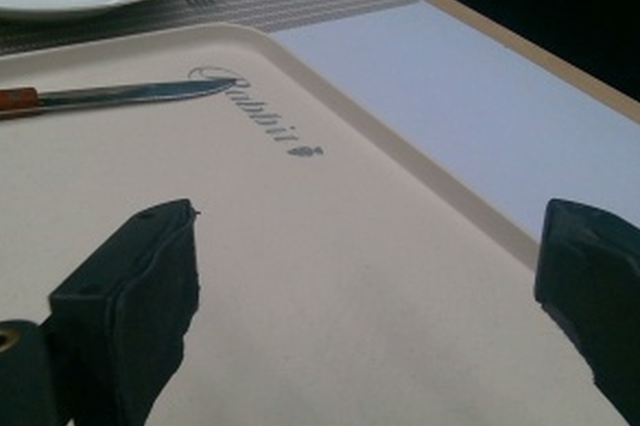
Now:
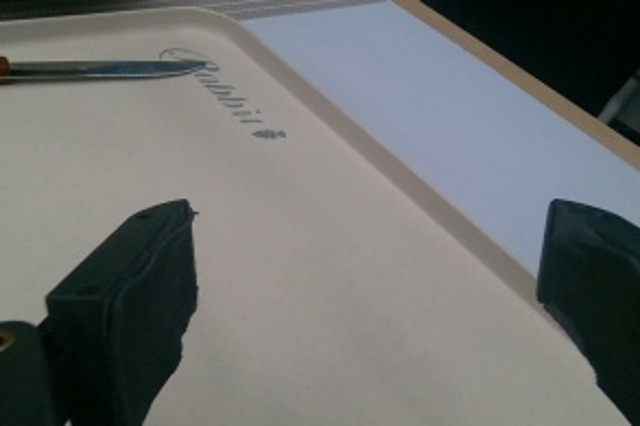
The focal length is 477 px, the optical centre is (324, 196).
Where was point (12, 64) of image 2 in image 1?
[40, 94]
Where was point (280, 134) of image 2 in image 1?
[317, 151]
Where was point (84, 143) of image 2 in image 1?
[114, 172]
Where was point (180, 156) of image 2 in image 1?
[213, 180]
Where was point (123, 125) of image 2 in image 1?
[153, 151]
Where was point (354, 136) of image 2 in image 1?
[396, 148]
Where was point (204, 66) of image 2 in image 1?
[234, 83]
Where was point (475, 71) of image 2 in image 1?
[519, 68]
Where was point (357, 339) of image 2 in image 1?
[413, 377]
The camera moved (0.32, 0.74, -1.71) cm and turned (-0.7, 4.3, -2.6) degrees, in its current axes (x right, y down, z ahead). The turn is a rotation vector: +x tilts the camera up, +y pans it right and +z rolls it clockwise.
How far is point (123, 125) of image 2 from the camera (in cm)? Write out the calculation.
Same point in image 1: (153, 151)
Lens distortion: small
With the camera's turn undone = (153, 151) rotated by (0.7, -4.3, 2.6) degrees = (114, 135)
Disparity in y = 135 − 125 = 10 px
Pixels from centre = 135 − 196 = -61 px
Depth = (focal length × move down − pixels from centre × move ahead) ÷ disparity = (477 × 0.74 − (-61) × (-1.71)) ÷ 10 = (352.98 − 104.31) ÷ 10 = 248.67 ÷ 10 = 24.9 cm
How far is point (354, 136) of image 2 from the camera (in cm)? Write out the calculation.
Same point in image 1: (396, 148)
Lens distortion: small
With the camera's turn undone = (396, 148) rotated by (0.7, -4.3, 2.6) degrees = (362, 145)
Disparity in y = 145 − 136 = 9 px, too small to triangulate
Estimated depth ≈ 28.9 cm
